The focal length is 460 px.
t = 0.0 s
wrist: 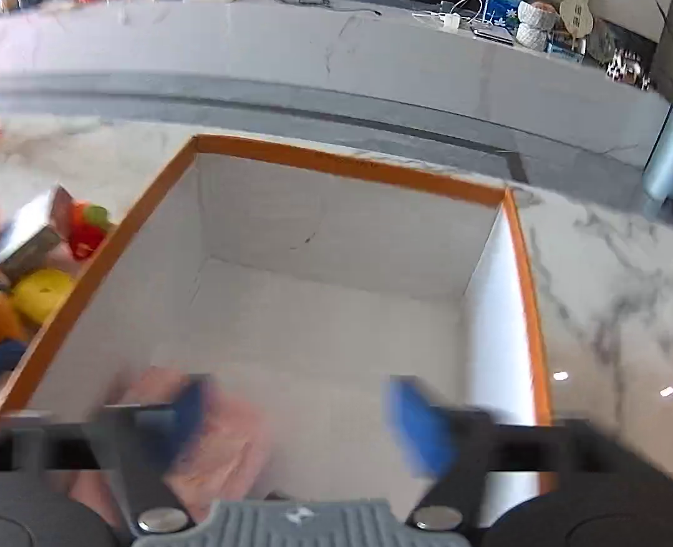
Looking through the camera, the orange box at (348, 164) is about 291 mm away.
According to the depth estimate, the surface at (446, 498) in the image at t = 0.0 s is 64 mm from the camera.
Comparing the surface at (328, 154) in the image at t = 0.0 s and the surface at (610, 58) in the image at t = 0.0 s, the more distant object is the surface at (610, 58) in the image at t = 0.0 s.
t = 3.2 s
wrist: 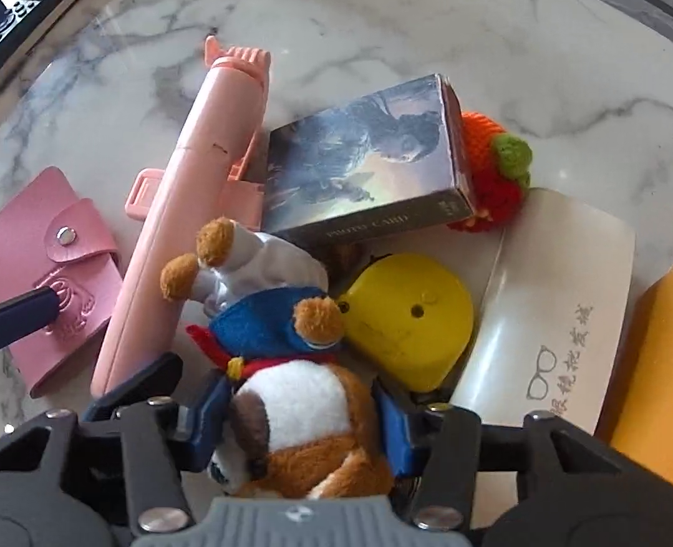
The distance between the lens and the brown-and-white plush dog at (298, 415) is 126 mm.
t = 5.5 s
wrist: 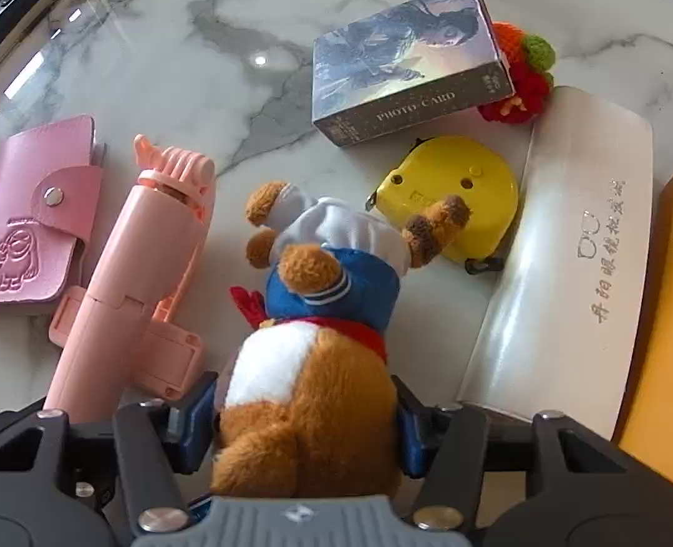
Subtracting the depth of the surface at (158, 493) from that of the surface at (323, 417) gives 34 mm.
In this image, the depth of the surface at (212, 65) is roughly 239 mm.
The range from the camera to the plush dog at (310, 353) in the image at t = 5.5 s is 103 mm.
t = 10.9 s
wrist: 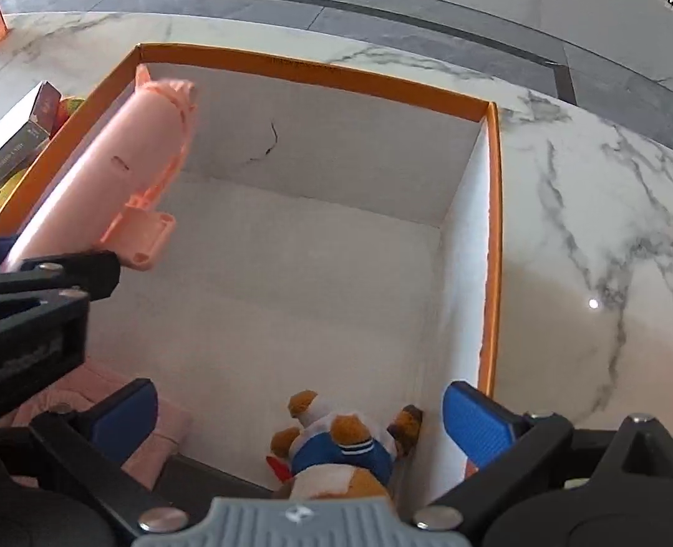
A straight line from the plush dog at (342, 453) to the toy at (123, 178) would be 140 mm long.
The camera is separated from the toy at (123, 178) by 169 mm.
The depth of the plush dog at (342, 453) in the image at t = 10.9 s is 178 mm.
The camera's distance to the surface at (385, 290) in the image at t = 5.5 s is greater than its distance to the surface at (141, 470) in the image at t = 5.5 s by 55 mm.
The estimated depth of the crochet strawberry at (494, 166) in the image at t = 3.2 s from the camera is 181 mm.
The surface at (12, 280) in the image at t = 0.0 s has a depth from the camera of 313 mm.
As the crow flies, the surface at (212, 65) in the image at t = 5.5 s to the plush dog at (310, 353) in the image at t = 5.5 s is 201 mm.
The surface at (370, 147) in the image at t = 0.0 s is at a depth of 1340 mm.
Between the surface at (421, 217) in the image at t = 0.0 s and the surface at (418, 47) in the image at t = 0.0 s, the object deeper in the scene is the surface at (418, 47) in the image at t = 0.0 s.
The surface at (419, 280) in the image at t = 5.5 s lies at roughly 192 mm from the camera.
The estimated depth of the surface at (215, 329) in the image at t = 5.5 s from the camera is 188 mm.
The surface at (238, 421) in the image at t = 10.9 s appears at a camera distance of 244 mm.
